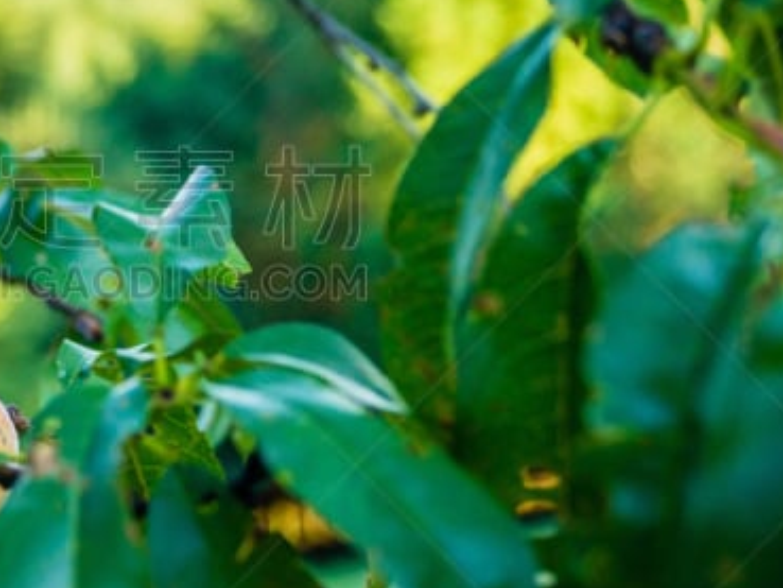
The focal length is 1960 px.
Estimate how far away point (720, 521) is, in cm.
36.6
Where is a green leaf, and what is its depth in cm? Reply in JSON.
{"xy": [455, 217], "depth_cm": 43.9}
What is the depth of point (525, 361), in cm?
43.8
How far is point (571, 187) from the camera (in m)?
0.440
